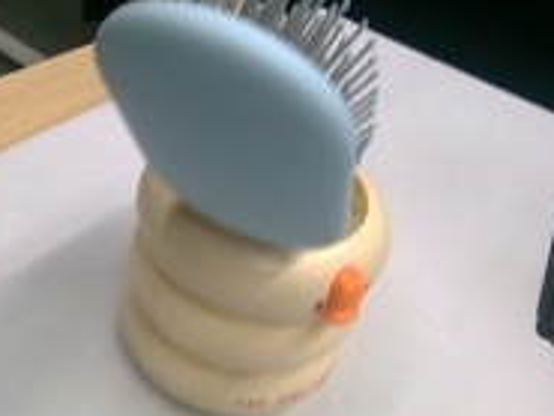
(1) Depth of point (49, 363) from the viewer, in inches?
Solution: Roughly 11.3 inches.
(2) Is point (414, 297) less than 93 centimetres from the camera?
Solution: Yes.
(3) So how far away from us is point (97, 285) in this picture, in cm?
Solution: Roughly 32.7 centimetres.
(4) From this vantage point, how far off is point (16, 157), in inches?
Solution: Roughly 15.1 inches.
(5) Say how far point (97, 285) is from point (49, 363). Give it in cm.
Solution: Roughly 5.3 centimetres.
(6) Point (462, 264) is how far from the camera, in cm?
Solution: Roughly 41.7 centimetres.
